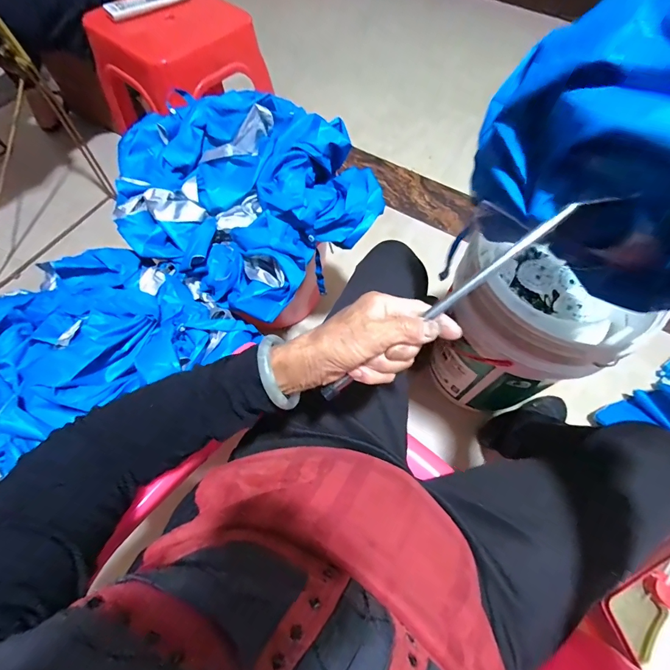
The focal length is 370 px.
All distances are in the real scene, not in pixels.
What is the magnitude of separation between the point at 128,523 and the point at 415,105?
152.6cm

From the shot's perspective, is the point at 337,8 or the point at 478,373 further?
the point at 337,8

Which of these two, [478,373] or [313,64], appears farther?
[313,64]

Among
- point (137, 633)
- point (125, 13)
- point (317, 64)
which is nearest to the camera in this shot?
point (137, 633)

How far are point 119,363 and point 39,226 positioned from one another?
3.058 feet

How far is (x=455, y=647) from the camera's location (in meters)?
0.263

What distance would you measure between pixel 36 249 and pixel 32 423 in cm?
88.5

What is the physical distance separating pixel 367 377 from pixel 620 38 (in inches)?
11.69

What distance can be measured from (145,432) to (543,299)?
2.163 ft

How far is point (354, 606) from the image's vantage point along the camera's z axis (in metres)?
0.229

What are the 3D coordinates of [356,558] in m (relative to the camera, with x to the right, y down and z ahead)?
(0.016, 0.170, 0.280)

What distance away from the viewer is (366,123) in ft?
4.727

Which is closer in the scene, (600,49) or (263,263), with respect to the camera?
(600,49)

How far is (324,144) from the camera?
1.879ft

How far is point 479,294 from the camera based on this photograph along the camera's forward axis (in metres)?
0.605

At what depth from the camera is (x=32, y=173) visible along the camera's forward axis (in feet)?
4.209

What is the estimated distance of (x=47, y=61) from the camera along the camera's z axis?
1078 millimetres

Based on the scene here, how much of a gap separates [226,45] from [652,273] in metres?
0.891

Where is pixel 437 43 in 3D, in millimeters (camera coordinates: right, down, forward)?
(379, -1075, 1357)

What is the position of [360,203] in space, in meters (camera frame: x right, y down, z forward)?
(0.043, -0.227, 0.633)

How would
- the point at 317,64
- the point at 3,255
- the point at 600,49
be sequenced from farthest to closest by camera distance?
the point at 317,64, the point at 3,255, the point at 600,49

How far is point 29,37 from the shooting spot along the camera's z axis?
3.205 ft

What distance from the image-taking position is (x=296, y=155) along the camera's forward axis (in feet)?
1.926
